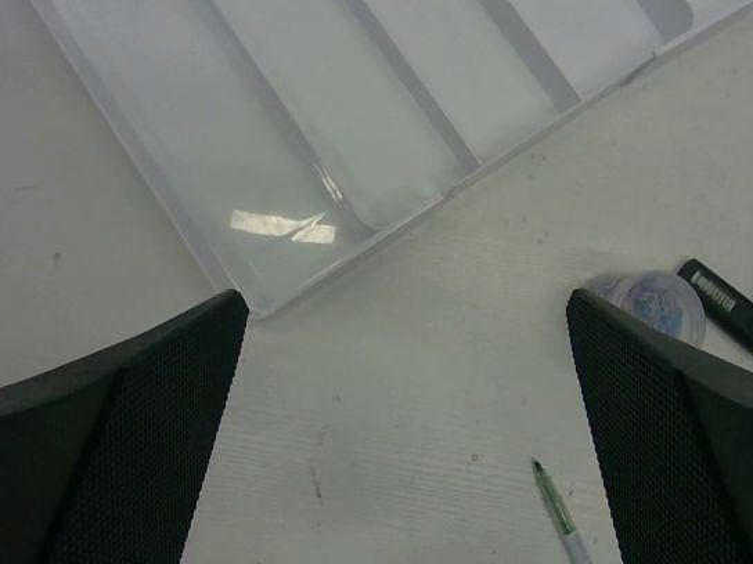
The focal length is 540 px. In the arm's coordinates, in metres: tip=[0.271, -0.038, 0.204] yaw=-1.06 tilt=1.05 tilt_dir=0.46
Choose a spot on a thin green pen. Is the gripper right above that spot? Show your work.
Thin green pen: at (554, 501)
Spot straight below the gripper: (384, 338)
Gap right in the picture ≈ 0.107 m
Gap up in the picture ≈ -0.100 m
Picture right, in the arm's axes = (cos(yaw), sin(yaw)) = (cos(-1.06), sin(-1.06)) = (0.489, -0.872)
Picture up, in the arm's axes = (-sin(yaw), cos(yaw)) = (0.872, 0.489)
Move = gap right * picture right + gap up * picture up = 0.107 * (0.489, -0.872) + (-0.100) * (0.872, 0.489) = (-0.035, -0.142) m
Goal = tip + move = (0.271, -0.038) + (-0.035, -0.142) = (0.236, -0.180) m
Length of the move = sqrt((-0.035)^2 + (-0.142)^2) = 0.146 m
Lined up (within 0.02 m)? 0.146 >= 0.02, so no
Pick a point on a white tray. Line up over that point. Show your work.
White tray: at (307, 67)
Spot straight below the gripper: (384, 338)
Gap right in the picture ≈ -0.054 m
Gap up in the picture ≈ 0.177 m
Picture right, in the arm's axes = (cos(yaw), sin(yaw)) = (cos(-1.06), sin(-1.06)) = (0.489, -0.872)
Picture up, in the arm's axes = (-sin(yaw), cos(yaw)) = (0.872, 0.489)
Move = gap right * picture right + gap up * picture up = -0.054 * (0.489, -0.872) + 0.177 * (0.872, 0.489) = (0.128, 0.134) m
Goal = tip + move = (0.271, -0.038) + (0.128, 0.134) = (0.399, 0.096) m
Length of the move = sqrt(0.128^2 + 0.134^2) = 0.185 m
Already lined up (within 0.02 m)? 0.185 >= 0.02, so no
